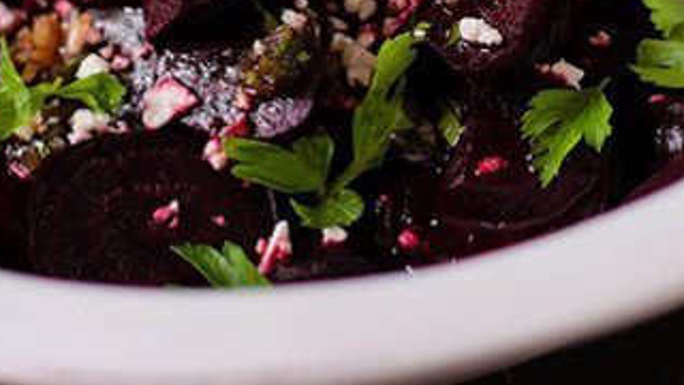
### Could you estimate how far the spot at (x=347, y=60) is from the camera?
0.480 m

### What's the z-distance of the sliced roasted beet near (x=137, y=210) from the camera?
0.467 m

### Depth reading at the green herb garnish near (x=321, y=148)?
0.472 m

